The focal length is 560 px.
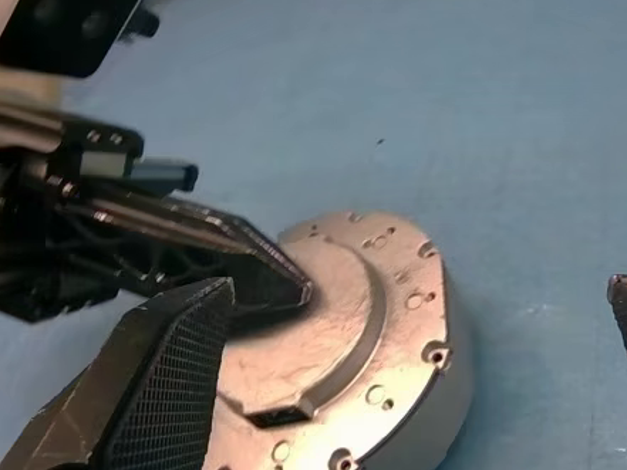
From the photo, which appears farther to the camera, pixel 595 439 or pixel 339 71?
pixel 339 71

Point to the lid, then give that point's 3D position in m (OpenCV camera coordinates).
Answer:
(400, 263), at (0.026, 0.008, 0.165)

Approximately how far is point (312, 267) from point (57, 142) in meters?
0.08

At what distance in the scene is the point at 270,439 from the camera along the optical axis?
14.1 centimetres

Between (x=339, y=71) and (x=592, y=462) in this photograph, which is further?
(x=339, y=71)

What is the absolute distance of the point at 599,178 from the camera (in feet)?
0.70

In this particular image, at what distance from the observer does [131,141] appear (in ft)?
0.56

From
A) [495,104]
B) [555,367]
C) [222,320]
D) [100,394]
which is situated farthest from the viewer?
[495,104]

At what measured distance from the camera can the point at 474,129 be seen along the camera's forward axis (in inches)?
10.26

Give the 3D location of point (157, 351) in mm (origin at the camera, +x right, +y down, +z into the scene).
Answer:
(-20, 15, 74)

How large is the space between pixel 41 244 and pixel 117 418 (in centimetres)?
11.1

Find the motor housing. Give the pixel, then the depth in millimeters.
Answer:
(386, 466), 137 millimeters

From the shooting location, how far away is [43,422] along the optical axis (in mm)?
65

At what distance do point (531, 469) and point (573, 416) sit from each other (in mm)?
21

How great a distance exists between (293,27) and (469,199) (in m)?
0.26

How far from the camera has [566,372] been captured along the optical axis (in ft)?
0.56

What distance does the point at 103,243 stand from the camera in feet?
0.51

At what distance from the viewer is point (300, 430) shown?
0.459 ft

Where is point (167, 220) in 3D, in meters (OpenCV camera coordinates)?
(-0.037, -0.004, 0.147)
